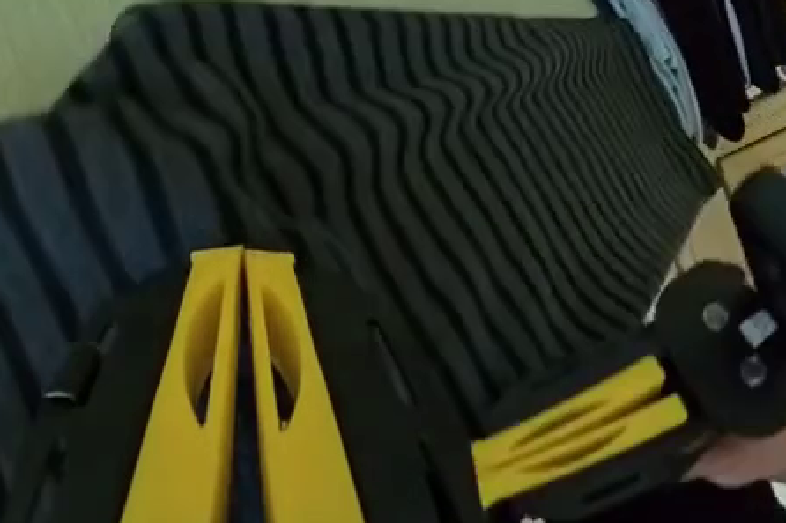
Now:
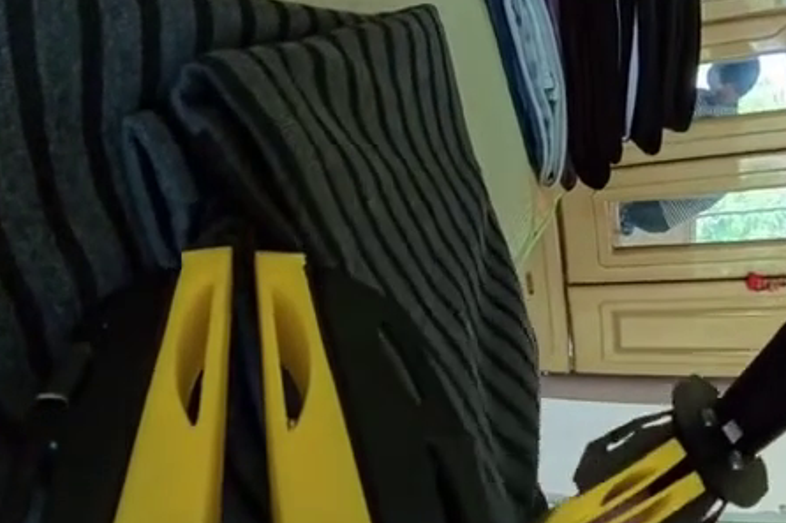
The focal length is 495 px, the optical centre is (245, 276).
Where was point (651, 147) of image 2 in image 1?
[776, 90]
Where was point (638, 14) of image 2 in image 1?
out of view
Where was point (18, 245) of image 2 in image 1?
[302, 157]
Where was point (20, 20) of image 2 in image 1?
[281, 38]
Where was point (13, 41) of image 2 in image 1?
[280, 50]
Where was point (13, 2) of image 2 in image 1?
[275, 29]
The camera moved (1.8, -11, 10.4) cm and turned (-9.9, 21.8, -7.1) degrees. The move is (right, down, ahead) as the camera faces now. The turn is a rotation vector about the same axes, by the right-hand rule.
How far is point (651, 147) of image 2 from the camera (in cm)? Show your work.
Match in image 1: (776, 90)
Lens distortion: too large to triangulate
Estimated depth ~ 61.3 cm
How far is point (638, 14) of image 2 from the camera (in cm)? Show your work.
Match in image 1: out of view, so can't triangulate
Estimated depth ~ 52.4 cm
